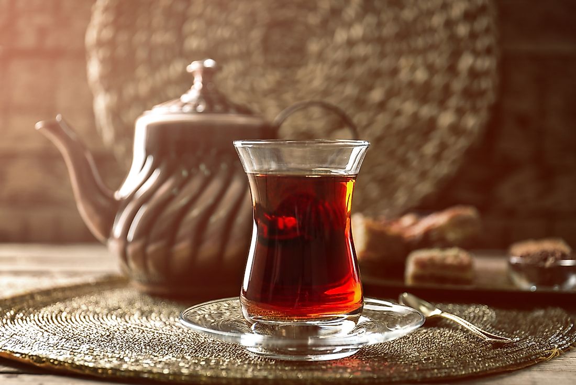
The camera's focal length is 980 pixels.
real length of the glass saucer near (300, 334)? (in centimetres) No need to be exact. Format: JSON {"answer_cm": 11}
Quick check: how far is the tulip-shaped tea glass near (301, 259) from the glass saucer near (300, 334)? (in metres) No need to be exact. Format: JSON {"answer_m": 0.04}
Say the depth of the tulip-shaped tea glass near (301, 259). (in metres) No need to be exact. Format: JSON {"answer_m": 0.47}
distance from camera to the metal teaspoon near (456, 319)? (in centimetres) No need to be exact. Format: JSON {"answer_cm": 50}
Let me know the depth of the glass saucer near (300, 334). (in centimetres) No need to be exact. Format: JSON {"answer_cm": 45}
